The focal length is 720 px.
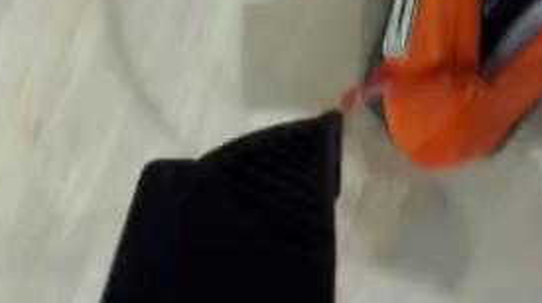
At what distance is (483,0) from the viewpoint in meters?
0.281

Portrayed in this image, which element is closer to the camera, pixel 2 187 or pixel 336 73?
pixel 336 73

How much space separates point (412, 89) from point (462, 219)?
109 mm

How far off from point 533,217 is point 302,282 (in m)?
0.277

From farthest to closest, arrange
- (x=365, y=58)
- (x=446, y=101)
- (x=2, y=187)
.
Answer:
(x=2, y=187) → (x=365, y=58) → (x=446, y=101)

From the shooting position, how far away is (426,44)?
0.291m

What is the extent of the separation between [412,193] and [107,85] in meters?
0.170

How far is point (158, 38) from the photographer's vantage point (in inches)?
14.68

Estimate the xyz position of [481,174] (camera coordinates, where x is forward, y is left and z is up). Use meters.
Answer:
(0.375, -0.112, -0.012)

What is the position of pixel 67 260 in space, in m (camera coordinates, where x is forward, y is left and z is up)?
(0.410, 0.109, -0.058)

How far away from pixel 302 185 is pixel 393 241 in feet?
0.763

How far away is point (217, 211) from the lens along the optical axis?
0.154m

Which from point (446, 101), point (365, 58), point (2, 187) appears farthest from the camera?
point (2, 187)

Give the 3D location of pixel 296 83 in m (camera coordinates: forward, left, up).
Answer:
(0.372, -0.014, 0.035)

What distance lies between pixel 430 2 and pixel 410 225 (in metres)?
0.140

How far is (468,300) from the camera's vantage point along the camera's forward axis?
0.394 m

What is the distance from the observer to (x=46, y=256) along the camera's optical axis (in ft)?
1.347

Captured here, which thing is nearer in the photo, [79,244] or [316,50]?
[316,50]

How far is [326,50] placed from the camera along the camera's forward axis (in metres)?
0.366

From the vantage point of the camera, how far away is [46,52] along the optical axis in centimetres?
38.1

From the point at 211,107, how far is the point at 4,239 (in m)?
0.135

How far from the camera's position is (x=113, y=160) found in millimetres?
393
